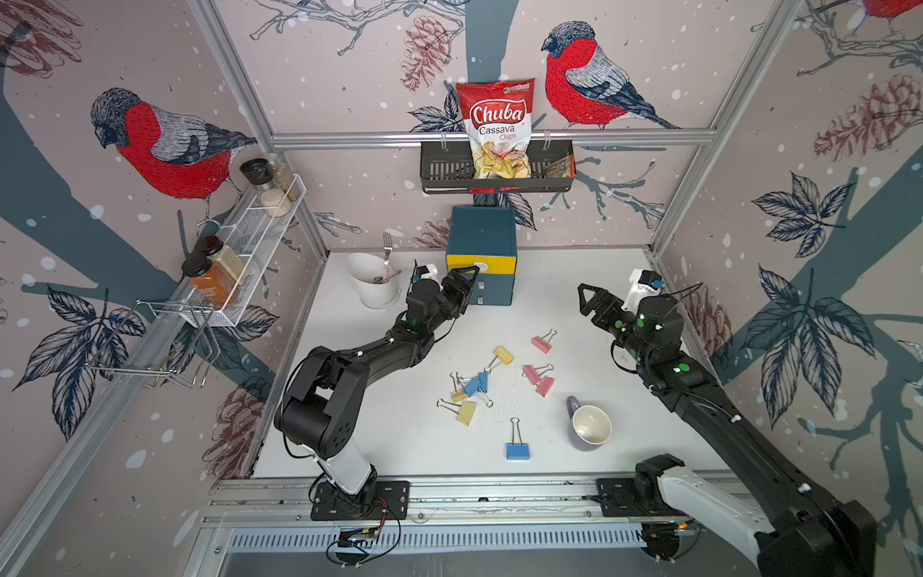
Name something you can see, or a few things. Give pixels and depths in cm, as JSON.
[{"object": "blue binder clip", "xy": [475, 382], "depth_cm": 90.5}, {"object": "chrome wire rack", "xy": [202, 382], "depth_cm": 64.5}, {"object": "yellow binder clip", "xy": [466, 411], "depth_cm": 85.9}, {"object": "brown spice jar", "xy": [282, 176], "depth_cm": 86.1}, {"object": "white spice jar black lid", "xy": [259, 172], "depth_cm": 78.6}, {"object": "orange spice jar", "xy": [215, 284], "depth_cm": 65.4}]
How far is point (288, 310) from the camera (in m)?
1.126
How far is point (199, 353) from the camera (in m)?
0.734
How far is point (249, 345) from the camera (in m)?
0.881
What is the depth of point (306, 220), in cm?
114.0
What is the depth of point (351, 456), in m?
0.578
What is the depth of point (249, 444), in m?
0.874
